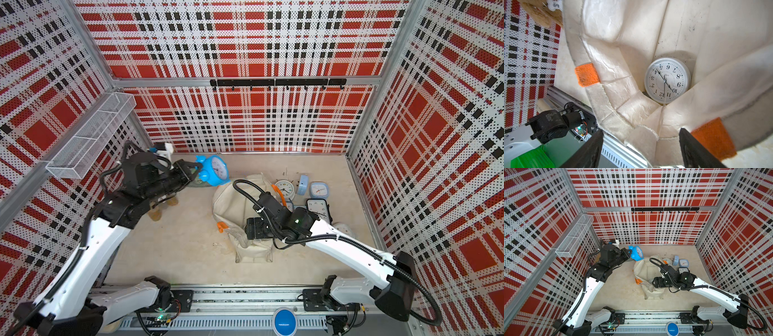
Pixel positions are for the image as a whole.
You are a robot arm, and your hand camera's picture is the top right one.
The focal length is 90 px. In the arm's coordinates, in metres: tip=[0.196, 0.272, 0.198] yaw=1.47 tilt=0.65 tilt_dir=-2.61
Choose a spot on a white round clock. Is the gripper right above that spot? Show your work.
White round clock: pixel (667, 80)
Going straight down, the gripper lands at: (661, 111)
Error right in the picture ≈ 0.008 m
Error up in the picture ≈ 0.062 m
Picture right, in the arm's axes = (cos(yaw), sin(yaw)) = (cos(1.47), sin(1.47)) = (0.101, 0.995)
Picture up, in the arm's axes = (-sin(yaw), cos(yaw)) = (-0.995, 0.101)
Move = error right · picture right + error up · picture up = 0.008 · (0.101, 0.995) + 0.062 · (-0.995, 0.101) = (-0.061, 0.014) m
Goal = tip + move = (0.196, 0.272) + (-0.061, 0.014) = (0.135, 0.286) m
Length of the move = √((-0.061)² + 0.014²) = 0.063 m
Lined up (within 0.02 m)? 0.063 ≥ 0.02, so no
